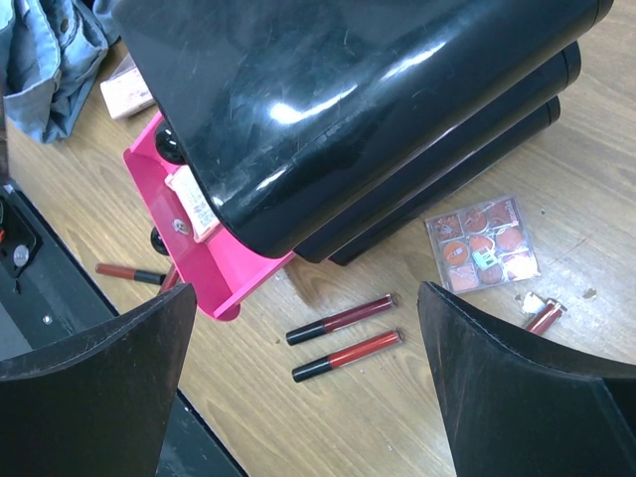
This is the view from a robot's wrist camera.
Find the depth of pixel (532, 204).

30.0 centimeters

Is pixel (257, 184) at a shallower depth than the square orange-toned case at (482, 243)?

yes

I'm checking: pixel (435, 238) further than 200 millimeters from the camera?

yes

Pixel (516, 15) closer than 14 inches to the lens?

yes

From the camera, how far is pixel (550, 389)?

6.3 centimeters

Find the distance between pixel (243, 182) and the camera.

18.1 centimeters

